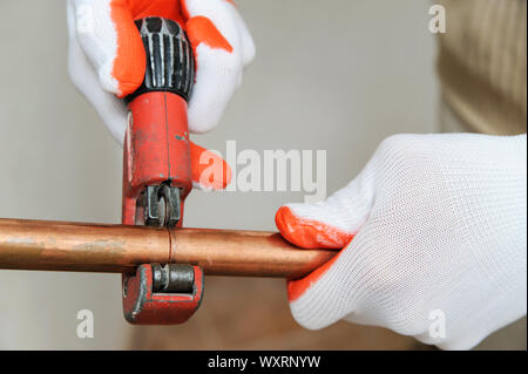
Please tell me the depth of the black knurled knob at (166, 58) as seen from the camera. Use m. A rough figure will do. Approx. 0.48 m
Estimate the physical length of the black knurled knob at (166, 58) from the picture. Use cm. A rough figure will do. Approx. 4 cm
